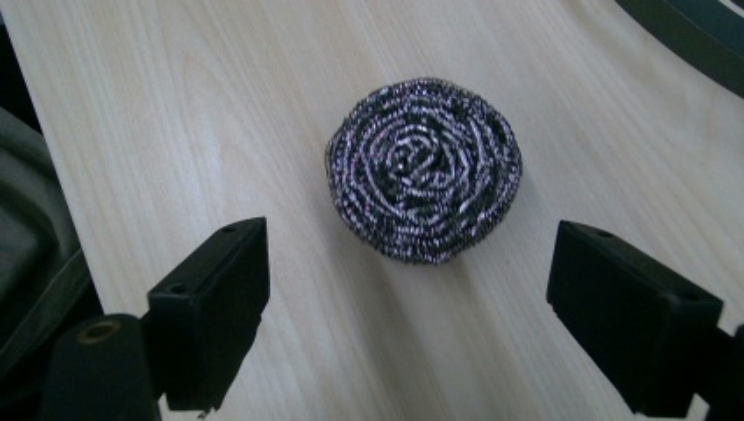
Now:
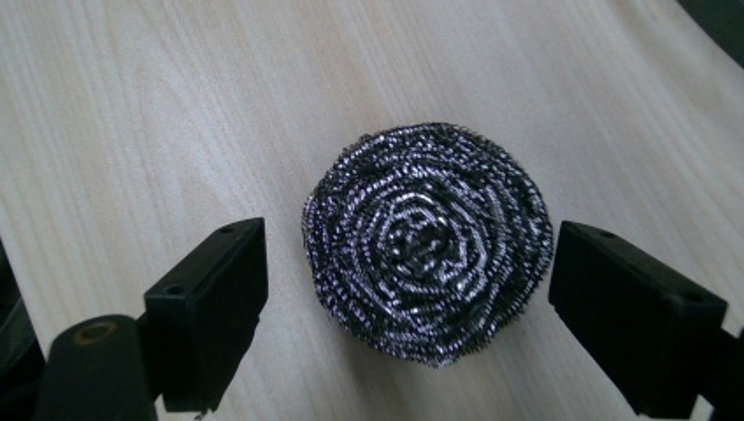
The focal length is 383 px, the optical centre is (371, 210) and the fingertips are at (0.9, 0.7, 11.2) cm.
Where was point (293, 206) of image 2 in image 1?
[313, 162]
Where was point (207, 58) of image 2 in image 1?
[242, 50]
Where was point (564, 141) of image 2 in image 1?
[532, 106]
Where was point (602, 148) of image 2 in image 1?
[563, 111]
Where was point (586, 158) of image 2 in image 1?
[551, 119]
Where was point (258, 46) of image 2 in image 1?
[283, 39]
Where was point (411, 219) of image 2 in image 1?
[411, 144]
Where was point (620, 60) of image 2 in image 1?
[573, 44]
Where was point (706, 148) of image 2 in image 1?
[645, 109]
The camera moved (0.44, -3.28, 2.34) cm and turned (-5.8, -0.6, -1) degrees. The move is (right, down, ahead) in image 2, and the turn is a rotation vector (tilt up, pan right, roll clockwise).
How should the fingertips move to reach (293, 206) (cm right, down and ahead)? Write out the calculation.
Same point in image 1: (313, 162)
Lens distortion: small
Without the rotation = (313, 162) rotated by (5.8, 0.6, 1) degrees = (317, 121)
Parallax in y = 121 - 206 = -85 px
Pixels from centre = 121 - 210 = -89 px
Depth = (focal length * move down - pixels from centre * move ahead) / parallax = (383 * (-3.28) - (-89) * 2.34) / (-85) = (-1256.24 - (-208.26)) / (-85) = -1047.98 / (-85) = 12.3 cm
Right of the camera = (x - centre x) * depth / focal length = (293 - 371) * 12.3 / 383 = -2.5 cm
Down from the camera = (y - centre y) * depth / focal length = (206 - 210) * 12.3 / 383 = -0.1 cm
From the fingertips = (right, down, depth) - fingertips = (-2.5, -0.1, 12.3) - (0.9, 0.7, 11.2) = (-3.4, -0.8, 1.1) cm
Between the fingers? maybe
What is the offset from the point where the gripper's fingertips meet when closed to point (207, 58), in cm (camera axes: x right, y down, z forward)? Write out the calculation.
Same point in image 1: (242, 50)
Lens distortion: small
Without the rotation = (242, 50) rotated by (5.8, 0.6, 1) degrees = (243, 1)
Parallax in y = 1 - 58 = -57 px
Pixels from centre = 1 - 210 = -209 px
Depth = (focal length * move down - pixels from centre * move ahead) / parallax = (383 * (-3.28) - (-209) * 2.34) / (-57) = (-1256.24 - (-489.06)) / (-57) = -767.18 / (-57) = 13.5 cm
Right of the camera = (x - centre x) * depth / focal length = (207 - 371) * 13.5 / 383 = -5.8 cm
Down from the camera = (y - centre y) * depth / focal length = (58 - 210) * 13.5 / 383 = -5.4 cm
From the fingertips = (right, down, depth) - fingertips = (-5.8, -5.4, 13.5) - (0.9, 0.7, 11.2) = (-6.7, -6.1, 2.3) cm
Between the fingers? no
